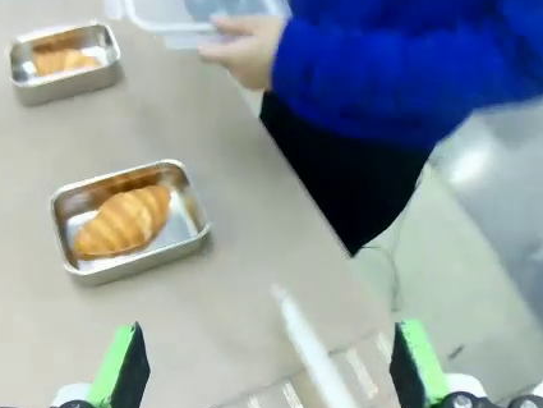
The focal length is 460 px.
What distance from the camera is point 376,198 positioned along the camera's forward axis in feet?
2.451

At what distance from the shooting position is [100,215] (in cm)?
55.1

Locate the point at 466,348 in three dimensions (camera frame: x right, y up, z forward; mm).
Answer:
(710, -520, 1514)

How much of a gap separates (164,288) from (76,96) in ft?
1.220

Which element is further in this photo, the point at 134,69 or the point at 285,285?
the point at 134,69

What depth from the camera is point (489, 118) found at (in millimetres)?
2279

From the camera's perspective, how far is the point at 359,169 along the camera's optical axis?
70.8 cm

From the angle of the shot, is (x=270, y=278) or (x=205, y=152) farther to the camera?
(x=205, y=152)

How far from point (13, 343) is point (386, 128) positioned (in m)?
0.555

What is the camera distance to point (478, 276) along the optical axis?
1.697 metres

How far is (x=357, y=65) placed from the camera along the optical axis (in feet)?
1.508

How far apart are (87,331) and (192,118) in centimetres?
36.9

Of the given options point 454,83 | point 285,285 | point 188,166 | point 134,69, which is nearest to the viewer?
point 454,83

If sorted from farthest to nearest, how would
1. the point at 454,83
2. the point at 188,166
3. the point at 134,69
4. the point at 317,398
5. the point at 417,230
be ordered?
1. the point at 417,230
2. the point at 134,69
3. the point at 188,166
4. the point at 317,398
5. the point at 454,83

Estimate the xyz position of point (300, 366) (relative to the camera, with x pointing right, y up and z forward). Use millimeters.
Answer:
(37, -192, 525)

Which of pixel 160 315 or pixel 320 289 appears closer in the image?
pixel 160 315

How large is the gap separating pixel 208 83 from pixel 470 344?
1.340 m

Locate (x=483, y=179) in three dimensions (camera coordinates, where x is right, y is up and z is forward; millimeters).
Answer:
(994, 108, 2007)

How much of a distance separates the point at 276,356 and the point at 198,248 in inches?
6.68

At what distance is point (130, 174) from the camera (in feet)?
1.885

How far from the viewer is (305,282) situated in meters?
0.590

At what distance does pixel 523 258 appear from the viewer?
5.858 ft

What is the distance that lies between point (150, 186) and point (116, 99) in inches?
8.21
